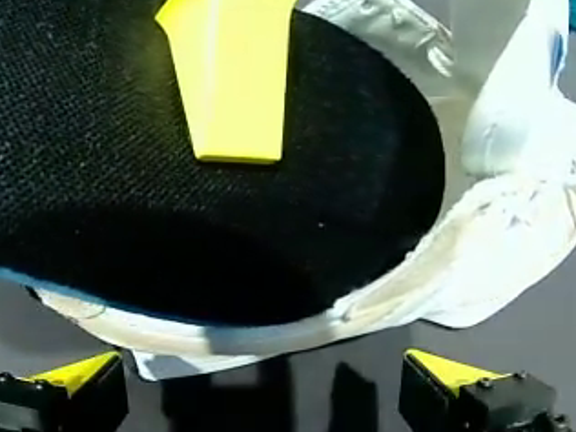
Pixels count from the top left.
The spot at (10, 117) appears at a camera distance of 4.5 centimetres.
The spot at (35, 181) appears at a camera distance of 4.8 centimetres.
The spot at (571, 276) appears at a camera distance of 19.2 centimetres.
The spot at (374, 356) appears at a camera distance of 17.3 centimetres.
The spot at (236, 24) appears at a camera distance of 6.6 centimetres.
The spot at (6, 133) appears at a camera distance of 4.5 centimetres.
